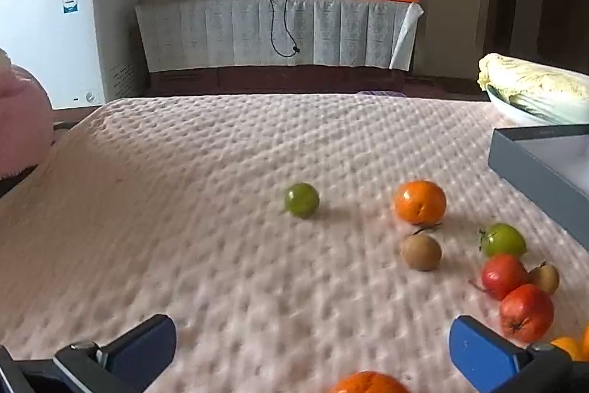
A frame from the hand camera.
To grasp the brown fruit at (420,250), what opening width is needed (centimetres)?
I'd estimate 2.9cm.
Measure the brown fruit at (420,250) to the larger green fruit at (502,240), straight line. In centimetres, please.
It comes to 6.4cm.
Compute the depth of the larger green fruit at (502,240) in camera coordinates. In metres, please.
Close to 0.283m.
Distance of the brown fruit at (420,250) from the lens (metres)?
About 0.278m.
